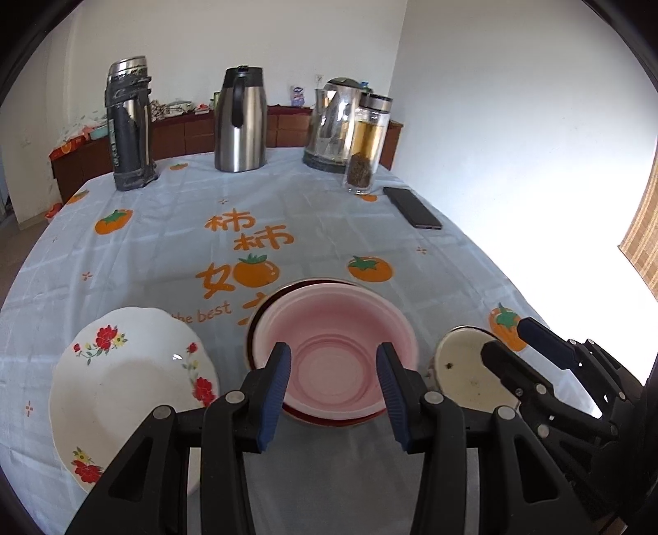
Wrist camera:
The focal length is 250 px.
Depth estimate for pixel <447, 412>, please.
A. 48 mm
B. 67 mm
Answer: B.
Give the range difference of pixel <179, 117> relative to pixel <244, 223>.
A. 1100 mm
B. 159 mm
C. 303 mm
D. 577 mm
Answer: A.
Estimate how far from the lens pixel <297, 87> is.
A. 907 mm
B. 1873 mm
Answer: B.
which one is more distant pixel <420, 159> or pixel <255, 186>
A. pixel <420, 159>
B. pixel <255, 186>
Answer: A.
Pixel <202, 278> is how far from the camera?
A. 277 mm
B. 192 mm
Answer: A.
How far from pixel <420, 159> is pixel <447, 412>?
A. 2382 mm
B. 4433 mm
Answer: A.
